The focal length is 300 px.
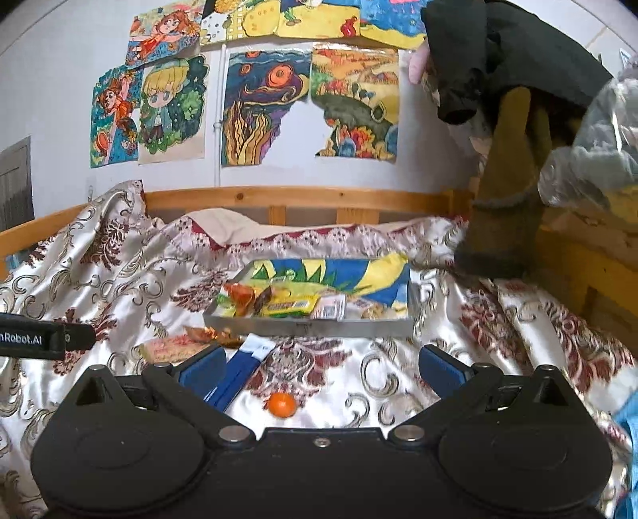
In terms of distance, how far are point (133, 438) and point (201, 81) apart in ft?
3.274

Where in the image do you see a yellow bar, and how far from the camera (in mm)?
(289,306), 498 mm

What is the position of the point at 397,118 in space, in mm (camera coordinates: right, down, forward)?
(220, -462, 778)

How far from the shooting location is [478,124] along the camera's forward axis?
510mm

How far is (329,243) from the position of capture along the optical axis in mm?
734

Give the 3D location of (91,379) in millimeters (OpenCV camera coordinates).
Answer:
(-70, 31, 66)

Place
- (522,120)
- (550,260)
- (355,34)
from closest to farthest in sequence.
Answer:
1. (522,120)
2. (550,260)
3. (355,34)

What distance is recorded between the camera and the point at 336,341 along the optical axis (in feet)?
1.401

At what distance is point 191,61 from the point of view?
70.3 cm

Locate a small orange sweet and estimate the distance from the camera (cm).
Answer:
[282,404], 32.4 cm

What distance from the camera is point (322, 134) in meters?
0.804

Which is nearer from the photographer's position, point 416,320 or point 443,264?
point 416,320

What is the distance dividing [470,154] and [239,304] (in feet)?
1.983

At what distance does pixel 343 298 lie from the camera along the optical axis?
1.616 ft

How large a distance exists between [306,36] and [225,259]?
0.706 metres

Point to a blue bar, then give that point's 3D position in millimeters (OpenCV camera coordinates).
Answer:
(235, 377), at (-114, 134, 362)

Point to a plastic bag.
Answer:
[598,148]

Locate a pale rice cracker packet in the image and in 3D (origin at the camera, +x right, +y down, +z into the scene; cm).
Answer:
(170, 348), at (-21.8, 10.5, 37.7)

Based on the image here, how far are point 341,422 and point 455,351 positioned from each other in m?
0.212

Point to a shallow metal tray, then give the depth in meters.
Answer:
[319,328], 0.448 meters

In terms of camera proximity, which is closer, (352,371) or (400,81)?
(352,371)

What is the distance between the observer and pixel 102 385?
2.62 inches

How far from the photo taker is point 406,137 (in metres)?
0.798
